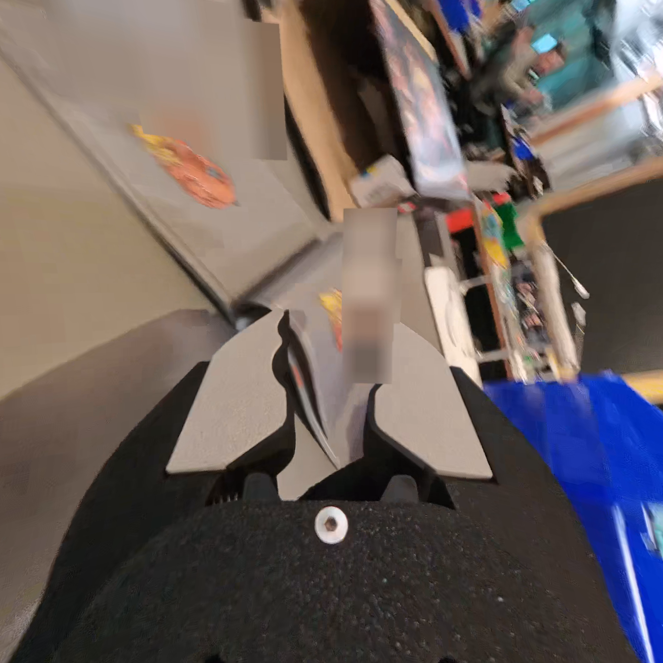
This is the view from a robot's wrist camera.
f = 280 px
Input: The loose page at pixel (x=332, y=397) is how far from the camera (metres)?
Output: 0.256 metres
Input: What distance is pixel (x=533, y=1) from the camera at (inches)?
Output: 174.3 inches
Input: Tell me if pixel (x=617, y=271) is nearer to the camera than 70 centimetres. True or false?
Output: True
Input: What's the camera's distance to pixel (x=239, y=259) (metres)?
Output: 0.204 metres
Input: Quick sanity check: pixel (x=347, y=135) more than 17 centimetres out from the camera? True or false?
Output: True
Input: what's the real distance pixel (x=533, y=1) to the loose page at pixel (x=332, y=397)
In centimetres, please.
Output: 748.2 centimetres
